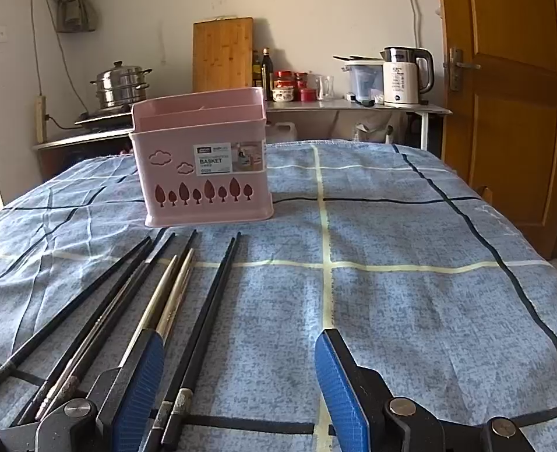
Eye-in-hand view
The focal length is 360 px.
(1) Which sits closer to the camera, the point at 401,266 or the point at 188,187, in this frame?
Solution: The point at 401,266
(2) What's the distance from my viewpoint to the point at 397,194 in centimetres?
Solution: 44.5 centimetres
(3) How much distance lies between the point at 397,194 and the point at 171,362, point to point in centimetres?
Solution: 34.9 centimetres
(4) Find the depth of the point at 249,368. Measure in centimetres.
Solution: 19.5 centimetres
(5) which one is more distant the point at 293,17 or the point at 194,408
Solution: The point at 293,17
